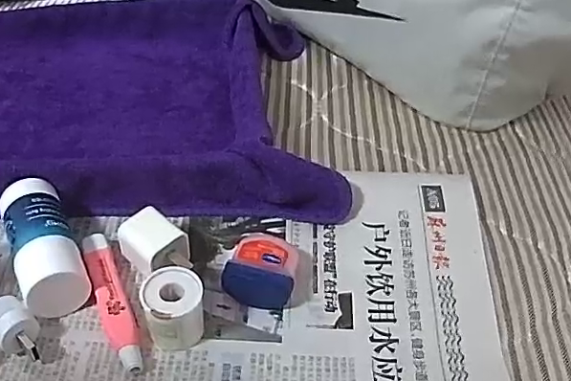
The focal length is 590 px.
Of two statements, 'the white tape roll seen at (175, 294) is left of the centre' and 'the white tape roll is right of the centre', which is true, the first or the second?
The first
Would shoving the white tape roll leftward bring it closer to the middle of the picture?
No
